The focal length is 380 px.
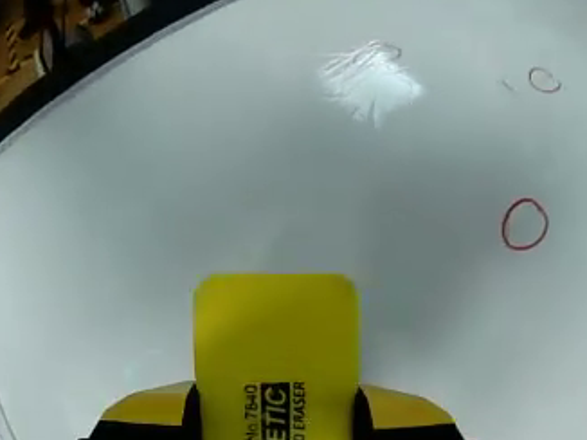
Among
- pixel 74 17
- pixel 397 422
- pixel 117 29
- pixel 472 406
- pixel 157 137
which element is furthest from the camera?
pixel 74 17

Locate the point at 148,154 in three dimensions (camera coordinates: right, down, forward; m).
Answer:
(-0.099, -0.045, 0.245)

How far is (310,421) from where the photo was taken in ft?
0.299

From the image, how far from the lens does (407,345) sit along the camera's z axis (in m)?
0.184

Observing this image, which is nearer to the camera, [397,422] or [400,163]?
[397,422]

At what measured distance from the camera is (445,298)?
0.632 ft

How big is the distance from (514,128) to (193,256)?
0.235 meters

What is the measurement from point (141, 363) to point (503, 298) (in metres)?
0.206

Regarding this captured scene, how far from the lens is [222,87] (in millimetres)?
266

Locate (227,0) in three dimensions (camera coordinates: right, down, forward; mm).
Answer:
(-61, -210, 317)

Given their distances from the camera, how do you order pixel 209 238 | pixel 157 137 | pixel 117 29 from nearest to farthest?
1. pixel 209 238
2. pixel 157 137
3. pixel 117 29

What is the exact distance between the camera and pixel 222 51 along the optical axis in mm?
284

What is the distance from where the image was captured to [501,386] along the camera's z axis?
6.66 inches

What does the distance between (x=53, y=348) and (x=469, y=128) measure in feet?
1.011

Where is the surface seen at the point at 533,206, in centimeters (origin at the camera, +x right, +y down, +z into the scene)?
(15.6, -0.9, 21.1)

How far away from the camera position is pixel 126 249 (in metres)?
0.216

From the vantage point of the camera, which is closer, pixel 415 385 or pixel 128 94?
pixel 415 385

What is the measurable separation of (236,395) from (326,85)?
0.732 ft

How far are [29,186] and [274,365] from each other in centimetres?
25.7

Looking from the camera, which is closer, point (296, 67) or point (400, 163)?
point (400, 163)

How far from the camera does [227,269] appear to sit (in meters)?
0.207

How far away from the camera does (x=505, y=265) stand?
197 millimetres

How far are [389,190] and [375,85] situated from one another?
8.6 centimetres
